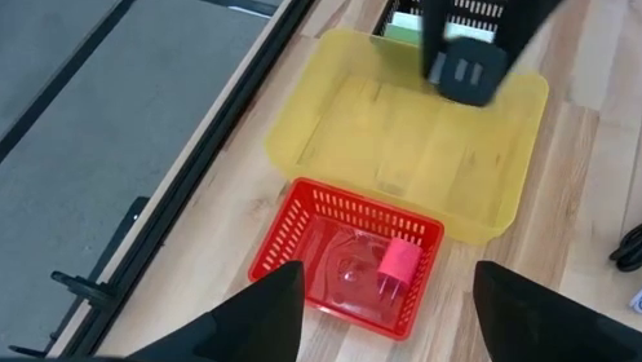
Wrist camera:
fingertip plane to the red basket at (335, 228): 32 centimetres
side shift to align with the yellow tray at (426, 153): 7 centimetres right
the red basket lateral side vs the fingertips: Left
forward end effector travel left to the yellow tray: 38 centimetres
